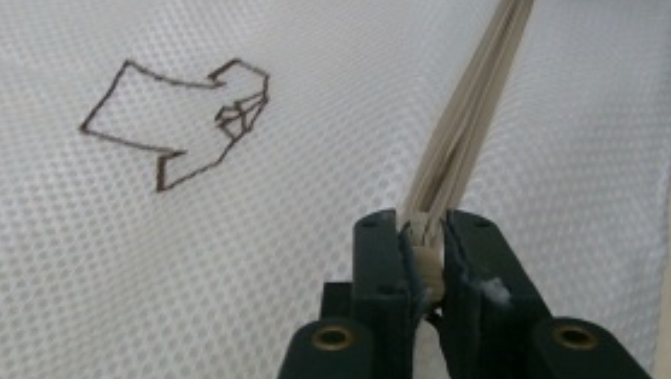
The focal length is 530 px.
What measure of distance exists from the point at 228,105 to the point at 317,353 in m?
0.14

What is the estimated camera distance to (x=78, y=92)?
0.643 ft

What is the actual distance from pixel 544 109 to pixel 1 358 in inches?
7.21

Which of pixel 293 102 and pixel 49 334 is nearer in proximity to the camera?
pixel 49 334

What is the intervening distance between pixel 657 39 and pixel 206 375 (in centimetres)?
20.3

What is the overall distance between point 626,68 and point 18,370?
0.22 m

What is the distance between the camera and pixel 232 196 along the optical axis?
0.565 ft

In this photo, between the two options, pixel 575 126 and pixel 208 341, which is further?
pixel 575 126

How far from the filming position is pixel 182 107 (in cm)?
19.3

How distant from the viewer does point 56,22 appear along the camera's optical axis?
8.46 inches

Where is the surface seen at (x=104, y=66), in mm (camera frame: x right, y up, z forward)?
(-84, 45, 203)

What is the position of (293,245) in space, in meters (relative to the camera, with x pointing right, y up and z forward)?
(-0.013, -0.017, 0.161)

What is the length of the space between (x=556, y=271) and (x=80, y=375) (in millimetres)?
136

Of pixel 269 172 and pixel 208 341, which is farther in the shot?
pixel 269 172

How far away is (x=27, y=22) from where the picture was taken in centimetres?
21.5

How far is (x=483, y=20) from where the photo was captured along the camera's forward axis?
21.2 centimetres

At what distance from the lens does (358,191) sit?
16.9 cm

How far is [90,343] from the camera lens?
0.484 feet

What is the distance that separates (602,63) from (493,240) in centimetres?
13.5

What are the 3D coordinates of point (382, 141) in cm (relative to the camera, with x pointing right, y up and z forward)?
(1.6, 1.6, 18.0)

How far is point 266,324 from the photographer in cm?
14.8
